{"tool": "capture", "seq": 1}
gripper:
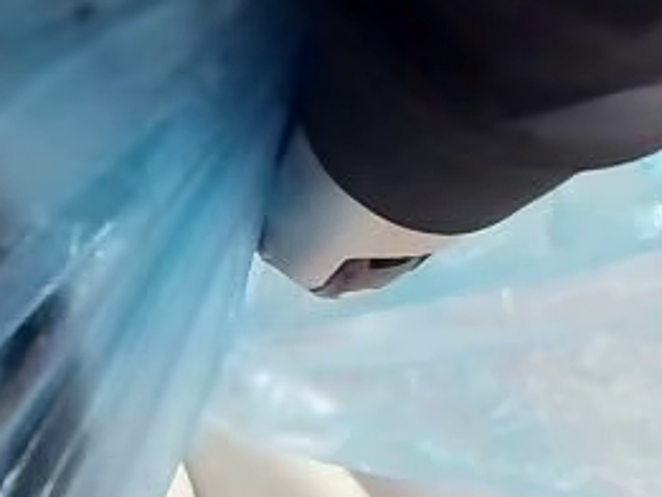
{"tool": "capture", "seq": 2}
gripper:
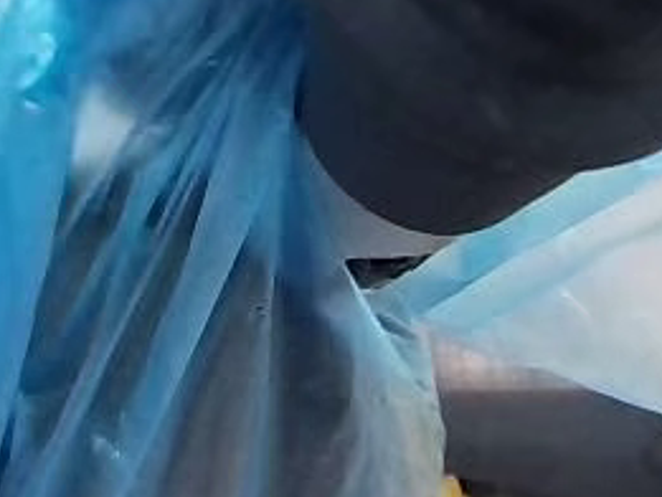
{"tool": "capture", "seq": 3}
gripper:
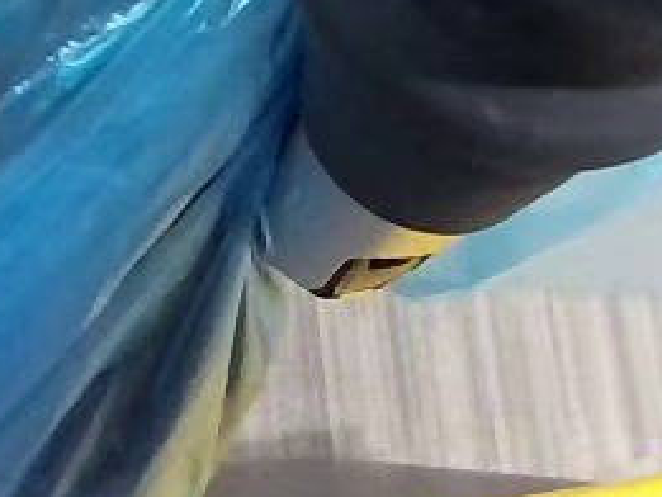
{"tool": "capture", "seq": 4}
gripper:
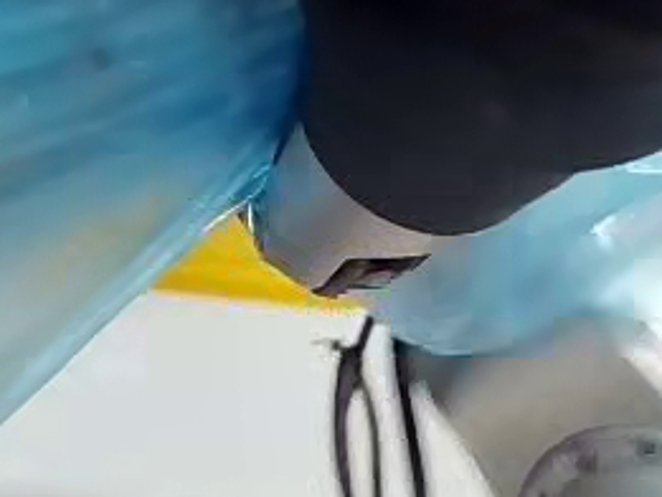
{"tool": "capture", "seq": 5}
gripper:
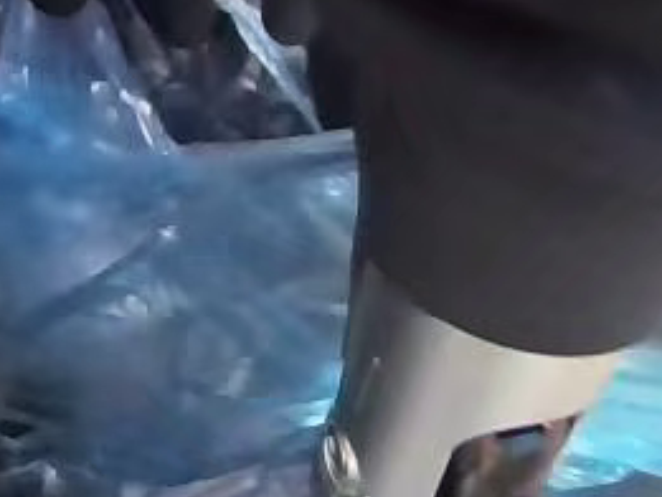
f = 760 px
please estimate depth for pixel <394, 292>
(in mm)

74 millimetres

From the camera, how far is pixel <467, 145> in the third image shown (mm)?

72 millimetres

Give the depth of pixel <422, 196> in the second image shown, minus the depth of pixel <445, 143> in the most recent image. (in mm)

22 millimetres

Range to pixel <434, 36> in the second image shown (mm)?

65 millimetres

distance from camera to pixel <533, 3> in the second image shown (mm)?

57 millimetres

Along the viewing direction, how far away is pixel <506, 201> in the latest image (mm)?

60 millimetres

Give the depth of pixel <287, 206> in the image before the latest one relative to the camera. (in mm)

125 millimetres

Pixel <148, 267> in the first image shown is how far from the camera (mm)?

102 millimetres

